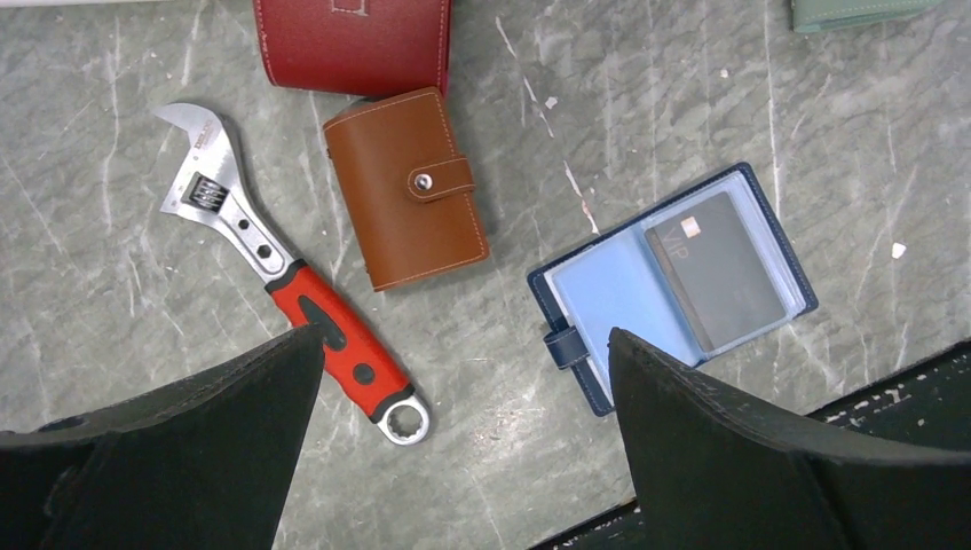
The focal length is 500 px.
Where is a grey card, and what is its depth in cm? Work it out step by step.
Location: (702, 246)
Opposite edges: (685, 211), (747, 335)
Size in pixels = √((747 - 685)² + (335 - 211)²) = 139 px
True size ≈ 8.5 cm
Depth = focal length × true size / size in pixels = 500 × 8.5 / 139 = 30.6 cm
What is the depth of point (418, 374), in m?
0.318
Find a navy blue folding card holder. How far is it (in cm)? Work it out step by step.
Location: (689, 277)
Opposite edges: (549, 350), (782, 232)
Size in pixels = √((782 - 549)² + (350 - 232)²) = 261 px
True size ≈ 16.3 cm
Depth = focal length × true size / size in pixels = 500 × 16.3 / 261 = 31.2 cm
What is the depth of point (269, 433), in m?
0.112
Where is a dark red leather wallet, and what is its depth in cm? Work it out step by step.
Location: (341, 46)
Opposite edges: (261, 48), (448, 48)
Size in pixels = 448 - 261 = 187 px
True size ≈ 10.5 cm
Depth = focal length × true size / size in pixels = 500 × 10.5 / 187 = 28.1 cm
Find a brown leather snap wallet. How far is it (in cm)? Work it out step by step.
Location: (402, 171)
Opposite edges: (380, 101), (435, 274)
Size in pixels = √((435 - 380)² + (274 - 101)²) = 182 px
True size ≈ 10.3 cm
Depth = focal length × true size / size in pixels = 500 × 10.3 / 182 = 28.3 cm
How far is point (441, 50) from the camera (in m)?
0.273
